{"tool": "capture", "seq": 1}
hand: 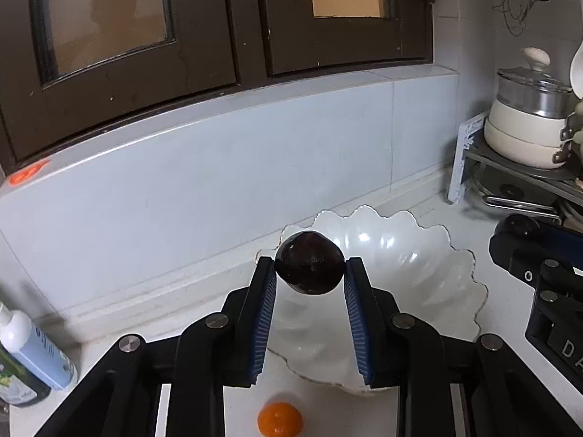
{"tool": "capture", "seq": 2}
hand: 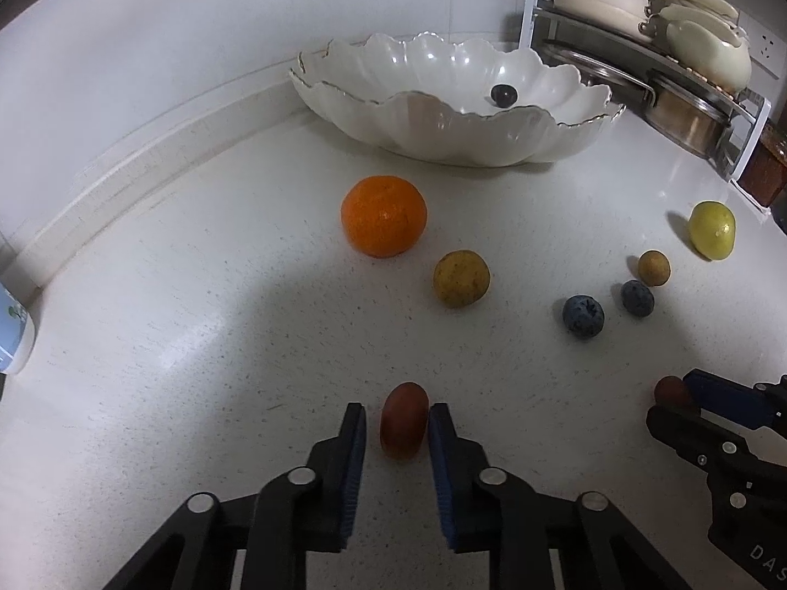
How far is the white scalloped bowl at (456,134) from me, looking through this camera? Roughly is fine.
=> 7 inches
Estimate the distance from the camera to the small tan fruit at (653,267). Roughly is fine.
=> 6 inches
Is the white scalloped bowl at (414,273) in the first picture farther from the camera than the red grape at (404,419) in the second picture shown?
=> yes
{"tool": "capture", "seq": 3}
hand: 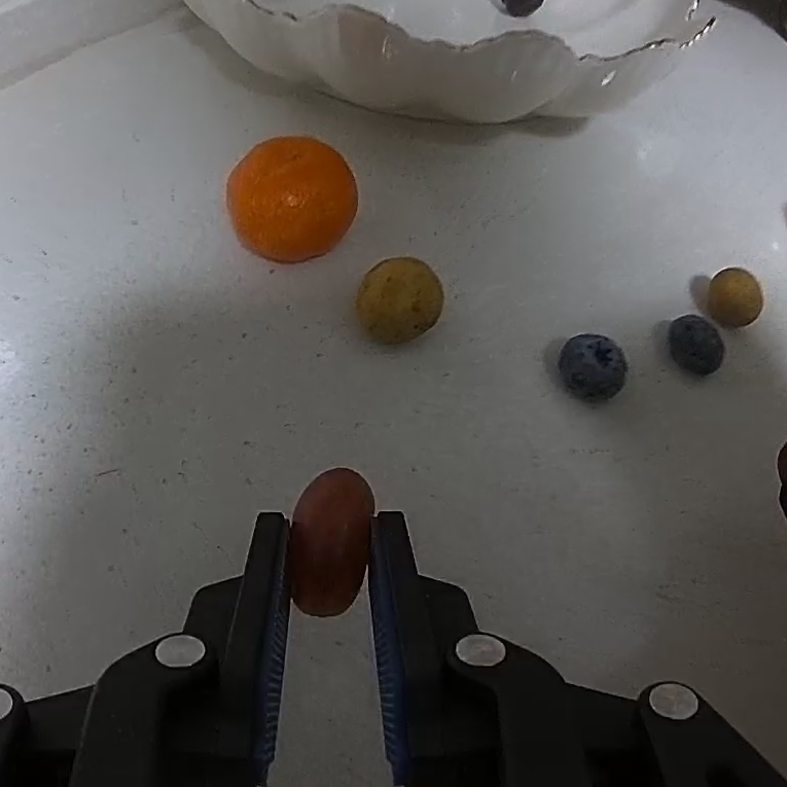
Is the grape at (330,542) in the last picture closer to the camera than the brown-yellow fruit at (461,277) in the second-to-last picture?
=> yes
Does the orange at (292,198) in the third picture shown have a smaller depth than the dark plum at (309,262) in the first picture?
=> no
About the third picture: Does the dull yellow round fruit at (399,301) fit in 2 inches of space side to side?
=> yes
